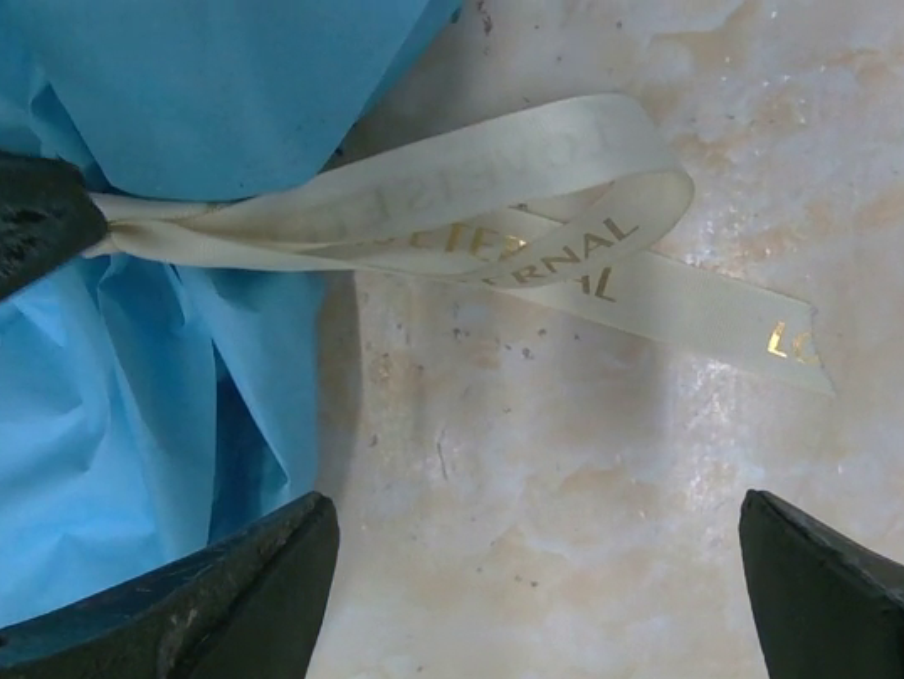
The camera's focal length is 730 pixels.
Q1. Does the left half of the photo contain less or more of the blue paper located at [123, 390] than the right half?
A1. more

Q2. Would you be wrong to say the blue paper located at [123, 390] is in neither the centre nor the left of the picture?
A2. yes

